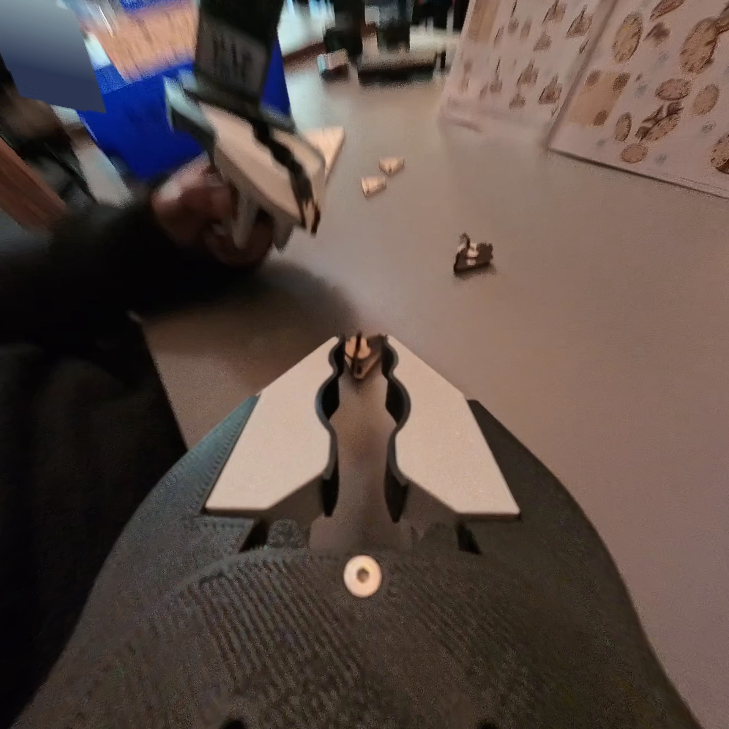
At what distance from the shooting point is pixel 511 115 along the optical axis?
352 mm

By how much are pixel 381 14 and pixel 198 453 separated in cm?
88.1

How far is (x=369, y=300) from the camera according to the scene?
0.24m

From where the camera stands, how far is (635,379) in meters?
0.18

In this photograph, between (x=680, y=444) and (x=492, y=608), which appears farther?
(x=680, y=444)

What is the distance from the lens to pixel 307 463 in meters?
0.07

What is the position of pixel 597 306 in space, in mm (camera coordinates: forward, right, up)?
(210, 160, 40)

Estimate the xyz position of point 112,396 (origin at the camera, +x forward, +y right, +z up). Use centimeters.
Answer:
(21.5, -17.7, -2.3)

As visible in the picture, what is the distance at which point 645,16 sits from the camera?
0.825 feet

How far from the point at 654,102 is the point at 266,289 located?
1.216 ft

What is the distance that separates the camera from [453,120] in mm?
410

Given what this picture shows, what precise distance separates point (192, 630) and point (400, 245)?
0.28 meters

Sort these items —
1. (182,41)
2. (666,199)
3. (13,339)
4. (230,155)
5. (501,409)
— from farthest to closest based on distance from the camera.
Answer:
(182,41), (666,199), (13,339), (501,409), (230,155)

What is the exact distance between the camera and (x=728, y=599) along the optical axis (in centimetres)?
12.3

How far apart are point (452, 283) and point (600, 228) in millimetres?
135

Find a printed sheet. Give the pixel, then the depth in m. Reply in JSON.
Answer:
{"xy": [631, 98], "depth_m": 0.272}

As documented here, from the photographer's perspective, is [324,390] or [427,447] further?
[324,390]

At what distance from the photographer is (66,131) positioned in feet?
1.88
